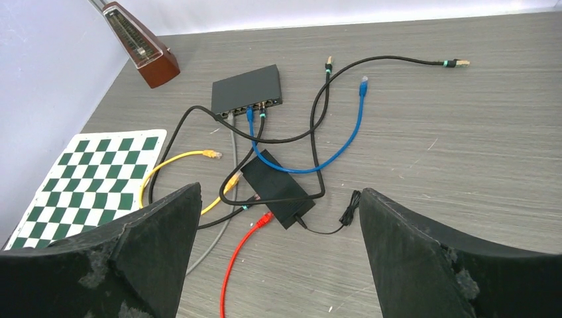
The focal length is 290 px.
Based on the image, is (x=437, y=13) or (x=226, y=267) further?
(x=437, y=13)

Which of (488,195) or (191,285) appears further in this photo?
(191,285)

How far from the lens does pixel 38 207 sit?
0.680m

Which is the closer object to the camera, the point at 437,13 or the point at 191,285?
the point at 191,285

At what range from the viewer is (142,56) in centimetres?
71.5

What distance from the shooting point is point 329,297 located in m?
0.417

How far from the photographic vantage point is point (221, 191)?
1.715 ft

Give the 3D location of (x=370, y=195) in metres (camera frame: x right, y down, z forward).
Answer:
(0.040, 0.016, 0.130)

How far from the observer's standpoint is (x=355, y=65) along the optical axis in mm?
610

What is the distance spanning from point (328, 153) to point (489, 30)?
40.4cm

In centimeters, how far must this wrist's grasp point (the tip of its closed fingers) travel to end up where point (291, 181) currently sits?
34.8

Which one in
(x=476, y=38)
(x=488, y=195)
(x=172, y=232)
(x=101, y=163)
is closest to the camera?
(x=172, y=232)

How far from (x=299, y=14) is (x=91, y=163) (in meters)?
0.635

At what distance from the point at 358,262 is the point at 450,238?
0.379 metres

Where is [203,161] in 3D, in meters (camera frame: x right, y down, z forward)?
(-0.168, 0.003, 0.605)

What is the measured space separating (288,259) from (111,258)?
41.4 centimetres

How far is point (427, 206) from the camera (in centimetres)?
43.9

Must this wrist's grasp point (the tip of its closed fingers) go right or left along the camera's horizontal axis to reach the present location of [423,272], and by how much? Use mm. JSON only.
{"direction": "right", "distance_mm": 43}

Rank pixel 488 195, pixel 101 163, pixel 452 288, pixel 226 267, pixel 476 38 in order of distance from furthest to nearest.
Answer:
pixel 101 163 → pixel 476 38 → pixel 226 267 → pixel 488 195 → pixel 452 288

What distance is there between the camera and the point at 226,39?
2.575 feet

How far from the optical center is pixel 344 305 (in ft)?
1.333

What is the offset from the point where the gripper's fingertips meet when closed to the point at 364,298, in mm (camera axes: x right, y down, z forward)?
(118, 180, 254)

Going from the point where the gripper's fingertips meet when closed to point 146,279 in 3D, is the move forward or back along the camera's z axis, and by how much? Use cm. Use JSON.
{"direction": "back", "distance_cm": 5.7}

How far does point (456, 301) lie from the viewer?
66 millimetres

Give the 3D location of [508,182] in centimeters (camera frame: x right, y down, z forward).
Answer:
(33.6, 3.4, 42.2)

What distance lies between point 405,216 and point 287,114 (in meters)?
0.514

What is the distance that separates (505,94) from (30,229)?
1.014 m
